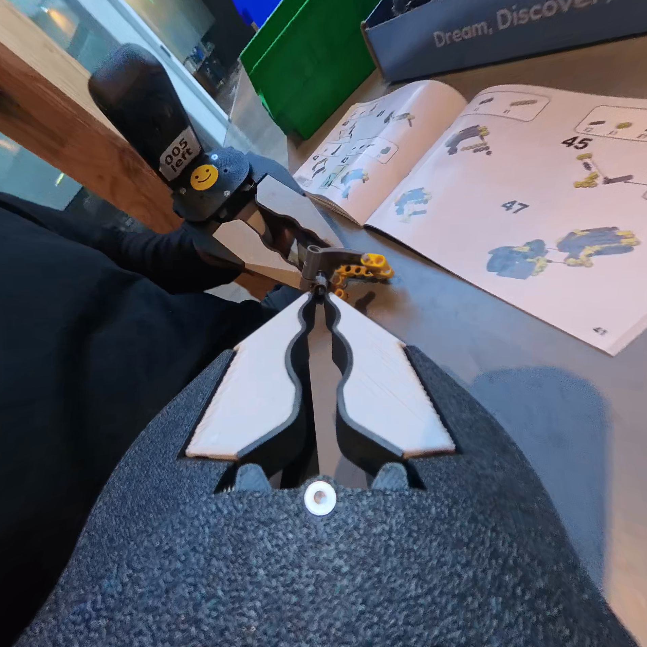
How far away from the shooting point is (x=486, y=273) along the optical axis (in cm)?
15.7

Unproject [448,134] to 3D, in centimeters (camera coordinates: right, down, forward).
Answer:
(9.4, -14.3, 20.6)

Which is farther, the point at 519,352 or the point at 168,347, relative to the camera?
the point at 168,347

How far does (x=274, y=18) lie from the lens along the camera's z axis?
43.0 centimetres

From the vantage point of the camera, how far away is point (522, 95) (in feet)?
0.587

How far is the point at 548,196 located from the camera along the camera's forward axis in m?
0.153

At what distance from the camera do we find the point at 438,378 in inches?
3.32

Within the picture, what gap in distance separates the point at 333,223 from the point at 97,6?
494.1 cm

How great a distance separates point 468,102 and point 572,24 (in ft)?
0.214

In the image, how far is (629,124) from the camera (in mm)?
144

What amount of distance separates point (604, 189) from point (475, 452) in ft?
0.534

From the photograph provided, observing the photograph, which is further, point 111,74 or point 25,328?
point 25,328

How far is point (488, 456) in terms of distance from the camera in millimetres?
63

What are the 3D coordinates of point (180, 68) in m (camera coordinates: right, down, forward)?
(-1.989, -3.550, 3.787)

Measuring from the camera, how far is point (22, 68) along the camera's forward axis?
526mm

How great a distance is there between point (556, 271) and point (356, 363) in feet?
0.399

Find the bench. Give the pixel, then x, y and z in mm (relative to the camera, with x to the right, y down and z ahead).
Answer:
(491,350), at (86, 13, 140)

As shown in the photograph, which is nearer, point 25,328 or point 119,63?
point 119,63
